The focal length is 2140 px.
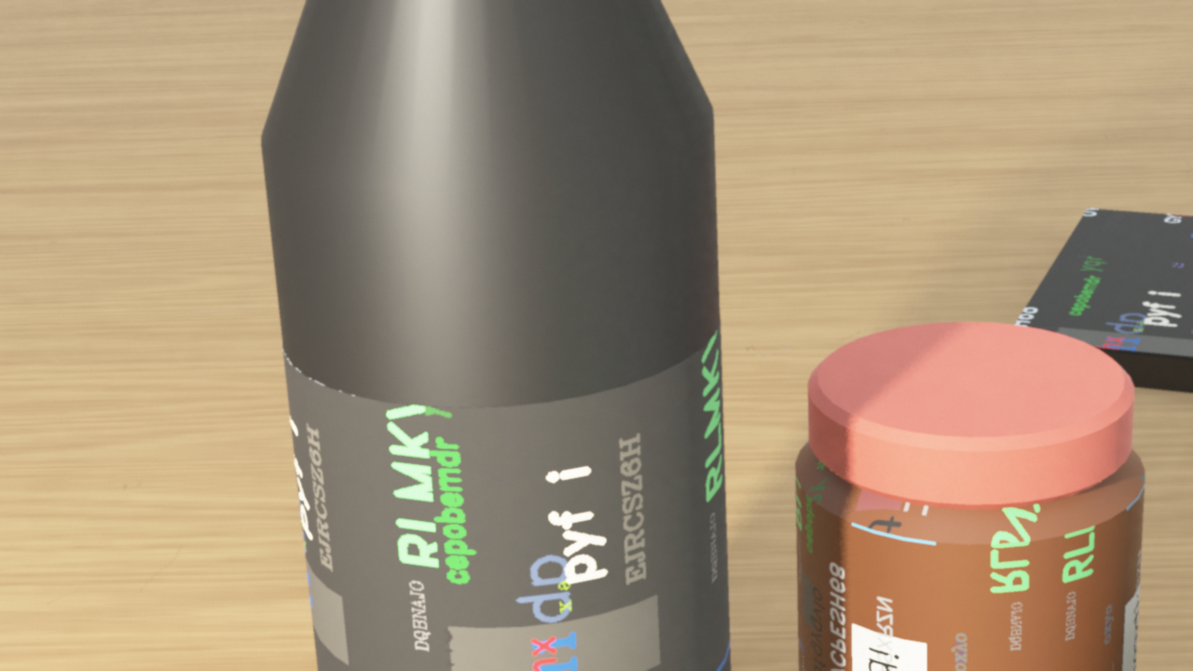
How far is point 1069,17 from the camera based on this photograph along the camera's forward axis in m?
1.212

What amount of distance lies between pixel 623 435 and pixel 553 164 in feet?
0.157

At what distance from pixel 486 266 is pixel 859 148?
67.8 cm

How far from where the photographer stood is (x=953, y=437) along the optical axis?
0.403 meters

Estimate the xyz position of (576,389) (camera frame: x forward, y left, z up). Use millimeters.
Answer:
(339, 3, -8)

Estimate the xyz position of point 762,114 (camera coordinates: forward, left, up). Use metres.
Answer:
(1.052, -0.082, 0.109)

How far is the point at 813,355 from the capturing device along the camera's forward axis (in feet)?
2.470

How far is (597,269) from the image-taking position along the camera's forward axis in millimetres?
334

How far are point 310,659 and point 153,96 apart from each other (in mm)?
635

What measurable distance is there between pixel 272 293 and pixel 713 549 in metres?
0.495

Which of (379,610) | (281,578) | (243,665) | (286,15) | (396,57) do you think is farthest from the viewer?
(286,15)

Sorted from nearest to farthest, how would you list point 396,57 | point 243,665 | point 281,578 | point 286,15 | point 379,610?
point 396,57
point 379,610
point 243,665
point 281,578
point 286,15

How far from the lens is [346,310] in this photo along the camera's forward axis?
13.35 inches

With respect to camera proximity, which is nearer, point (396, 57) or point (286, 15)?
point (396, 57)

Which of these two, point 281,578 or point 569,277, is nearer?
point 569,277

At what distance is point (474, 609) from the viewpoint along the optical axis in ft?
1.149

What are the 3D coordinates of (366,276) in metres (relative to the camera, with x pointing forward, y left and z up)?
(0.334, 0.036, 0.009)

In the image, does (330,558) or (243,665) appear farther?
(243,665)

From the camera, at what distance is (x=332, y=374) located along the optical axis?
13.64 inches

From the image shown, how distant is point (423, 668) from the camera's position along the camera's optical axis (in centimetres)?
35.7

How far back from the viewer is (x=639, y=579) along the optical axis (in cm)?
35.6

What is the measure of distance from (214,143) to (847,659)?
26.95 inches

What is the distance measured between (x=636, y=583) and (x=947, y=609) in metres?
0.083
